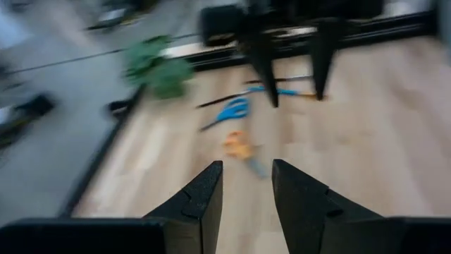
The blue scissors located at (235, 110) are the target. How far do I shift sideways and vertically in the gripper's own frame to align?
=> right: 0.2 inches, down: 3.1 inches
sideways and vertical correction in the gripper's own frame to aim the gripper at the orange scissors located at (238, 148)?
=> right: 0.4 inches, down: 4.9 inches
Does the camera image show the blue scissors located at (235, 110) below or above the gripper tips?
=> above
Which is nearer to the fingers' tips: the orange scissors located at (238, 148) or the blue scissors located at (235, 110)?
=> the orange scissors
